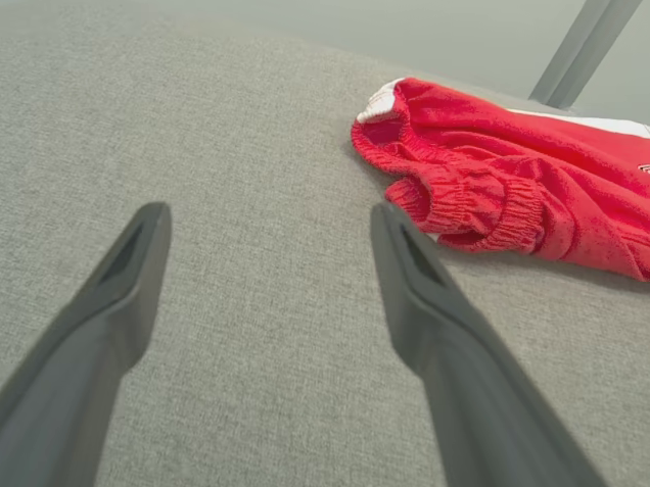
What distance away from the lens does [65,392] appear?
0.065m

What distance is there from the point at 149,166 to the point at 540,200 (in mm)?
206

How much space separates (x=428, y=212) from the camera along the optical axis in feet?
0.850

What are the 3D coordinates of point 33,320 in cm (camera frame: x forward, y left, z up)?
(19.7, 12.2, -3.3)

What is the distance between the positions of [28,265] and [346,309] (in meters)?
0.149

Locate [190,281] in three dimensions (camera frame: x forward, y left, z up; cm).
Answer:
(22.8, 6.2, -1.8)

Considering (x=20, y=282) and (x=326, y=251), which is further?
(x=326, y=251)

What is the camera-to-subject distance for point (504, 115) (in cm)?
31.8

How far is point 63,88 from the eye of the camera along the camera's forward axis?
0.302 metres

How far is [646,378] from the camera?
0.262 meters

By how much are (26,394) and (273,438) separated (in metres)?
0.148

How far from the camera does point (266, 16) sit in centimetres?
72.3

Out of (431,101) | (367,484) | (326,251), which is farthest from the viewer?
(431,101)

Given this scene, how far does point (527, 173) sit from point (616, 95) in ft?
2.103

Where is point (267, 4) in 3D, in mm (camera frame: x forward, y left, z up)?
(710, 84, 361)

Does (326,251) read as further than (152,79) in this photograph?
No

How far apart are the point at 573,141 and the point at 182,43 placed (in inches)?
11.50

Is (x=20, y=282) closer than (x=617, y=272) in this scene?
Yes

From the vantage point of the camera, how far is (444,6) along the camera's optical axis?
2.302ft

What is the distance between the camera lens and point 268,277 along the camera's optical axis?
241 mm

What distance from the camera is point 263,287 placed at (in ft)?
0.777

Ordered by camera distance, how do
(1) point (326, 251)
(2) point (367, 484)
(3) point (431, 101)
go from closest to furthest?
(2) point (367, 484) < (1) point (326, 251) < (3) point (431, 101)

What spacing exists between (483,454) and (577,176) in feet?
0.868
